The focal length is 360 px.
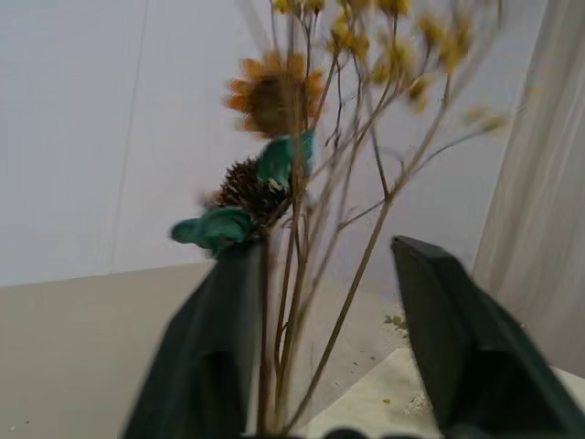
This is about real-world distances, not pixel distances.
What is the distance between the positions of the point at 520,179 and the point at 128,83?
115.0 centimetres

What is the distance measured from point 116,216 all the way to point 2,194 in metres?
0.14

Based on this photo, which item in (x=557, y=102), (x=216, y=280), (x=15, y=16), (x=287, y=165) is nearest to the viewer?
(x=216, y=280)

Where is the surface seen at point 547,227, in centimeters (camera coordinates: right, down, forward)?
(81.0, 2.2, 113.0)

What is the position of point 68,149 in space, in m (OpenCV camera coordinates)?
(-0.281, -0.089, 0.445)

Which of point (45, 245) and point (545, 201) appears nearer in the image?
point (45, 245)

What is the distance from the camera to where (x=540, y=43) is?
1.07 metres

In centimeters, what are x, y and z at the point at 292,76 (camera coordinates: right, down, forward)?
(0.0, -4.6, 11.4)

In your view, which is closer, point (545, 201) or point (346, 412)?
point (346, 412)

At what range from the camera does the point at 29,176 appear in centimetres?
41.8

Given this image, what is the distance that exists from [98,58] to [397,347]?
1.889 feet

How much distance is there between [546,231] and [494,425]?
130.7 cm

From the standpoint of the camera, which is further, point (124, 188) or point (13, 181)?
point (124, 188)

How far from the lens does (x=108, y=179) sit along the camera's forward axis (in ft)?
1.64

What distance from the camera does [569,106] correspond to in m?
1.07

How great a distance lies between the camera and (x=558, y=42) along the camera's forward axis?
1058mm

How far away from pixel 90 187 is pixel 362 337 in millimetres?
450

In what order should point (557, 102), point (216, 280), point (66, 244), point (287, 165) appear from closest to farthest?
point (216, 280), point (287, 165), point (66, 244), point (557, 102)

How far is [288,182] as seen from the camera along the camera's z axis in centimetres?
11.1

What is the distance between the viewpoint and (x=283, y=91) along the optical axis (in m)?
0.12

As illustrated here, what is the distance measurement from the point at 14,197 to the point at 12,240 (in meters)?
0.05

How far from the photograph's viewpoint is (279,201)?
0.362 feet

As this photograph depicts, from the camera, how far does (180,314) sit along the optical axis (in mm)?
73
